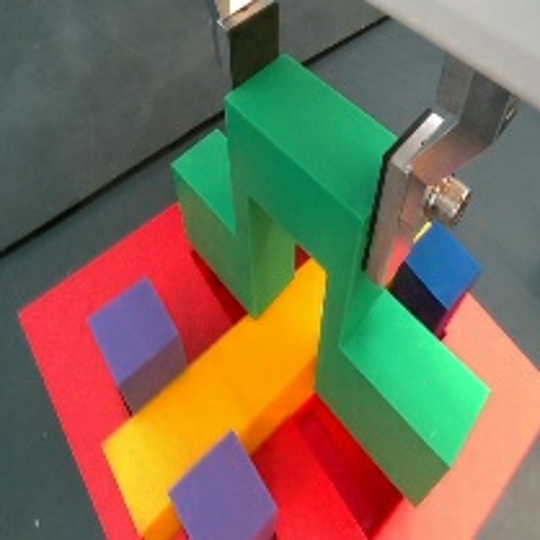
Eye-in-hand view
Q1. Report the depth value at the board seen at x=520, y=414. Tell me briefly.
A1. The distance from the camera to the board seen at x=520, y=414 is 22.5 centimeters.

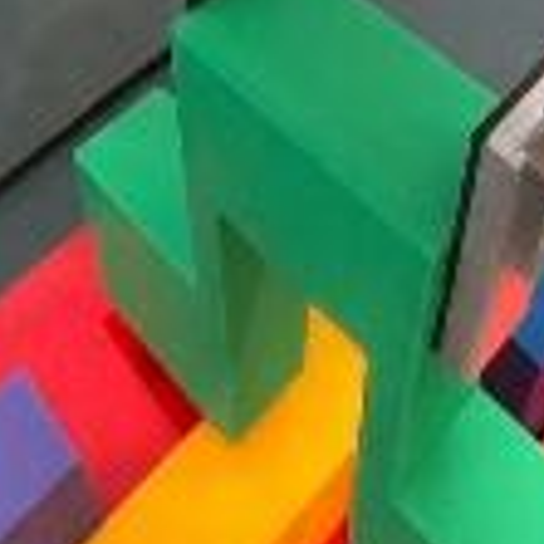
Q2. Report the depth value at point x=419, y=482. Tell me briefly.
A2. The distance from the camera to point x=419, y=482 is 17.0 centimeters.

